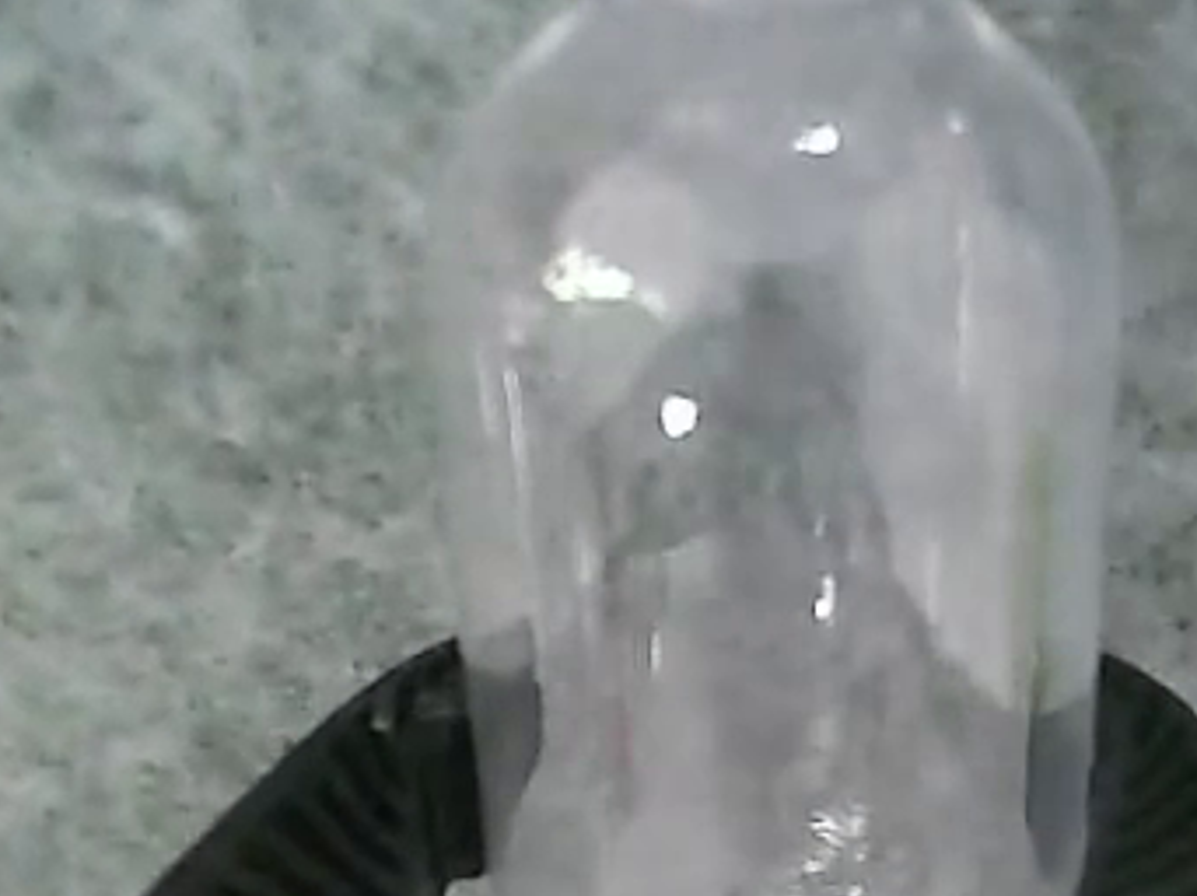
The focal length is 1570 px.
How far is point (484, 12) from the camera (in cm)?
11.3
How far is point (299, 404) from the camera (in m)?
0.124
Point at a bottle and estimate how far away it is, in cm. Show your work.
Pixel: (782, 257)
Edges: (446, 477), (1104, 477)
Span in pixels = 1104 - 446 = 658 px
Actual span ≈ 5.1 cm
Depth = focal length · actual span / span in pixels = 1570 · 5.1 / 658 = 12.2 cm
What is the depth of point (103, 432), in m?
0.124
